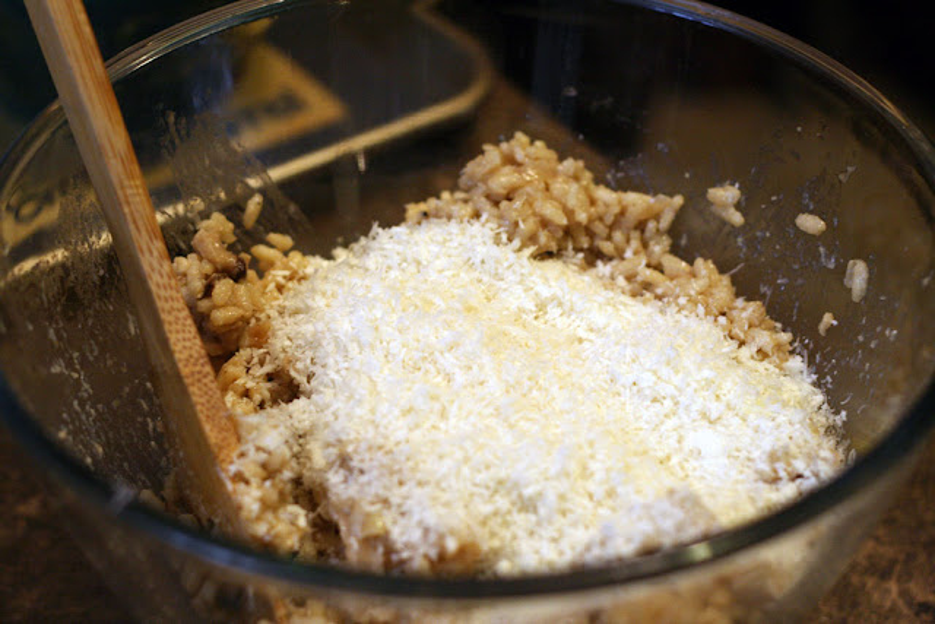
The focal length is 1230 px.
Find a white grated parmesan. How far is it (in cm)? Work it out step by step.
Position in the image: (525, 408)
Opposite edges: (271, 360), (840, 461)
Size in pixels = √((840 − 271)² + (461 − 360)²) = 578 px
Actual size ≈ 13.0 cm
Distance from the camera = focal length × actual size ÷ size in pixels = 1230 × 13.0 ÷ 578 = 27.7 cm
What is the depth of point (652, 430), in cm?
27.8
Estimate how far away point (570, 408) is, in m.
0.276
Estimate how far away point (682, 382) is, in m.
0.287
